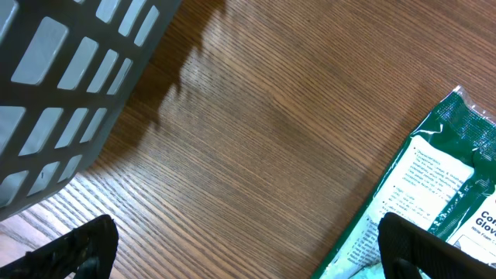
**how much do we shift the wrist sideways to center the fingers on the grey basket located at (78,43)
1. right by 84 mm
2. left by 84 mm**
2. left by 84 mm

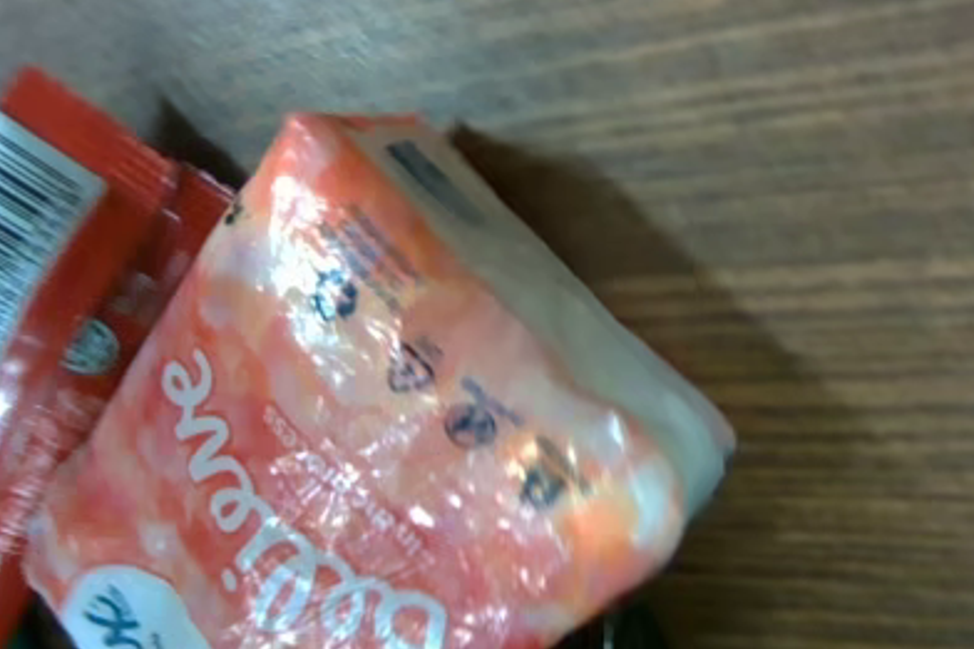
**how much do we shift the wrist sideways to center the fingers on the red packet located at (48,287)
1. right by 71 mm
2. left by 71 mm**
2. left by 71 mm

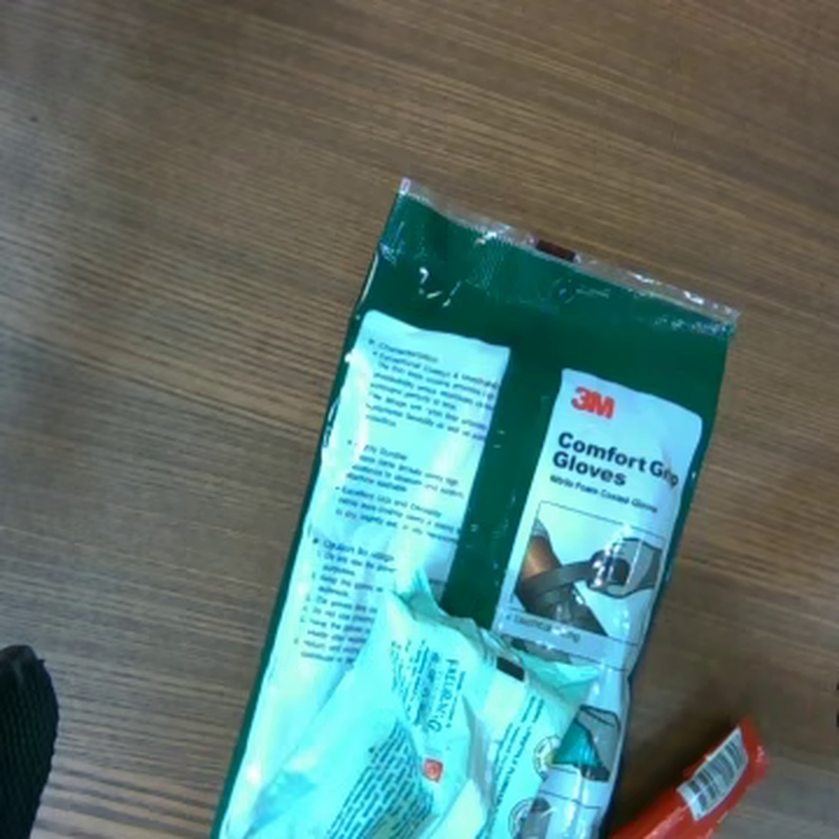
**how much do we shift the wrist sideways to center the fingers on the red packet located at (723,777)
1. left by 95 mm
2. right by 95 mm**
2. right by 95 mm

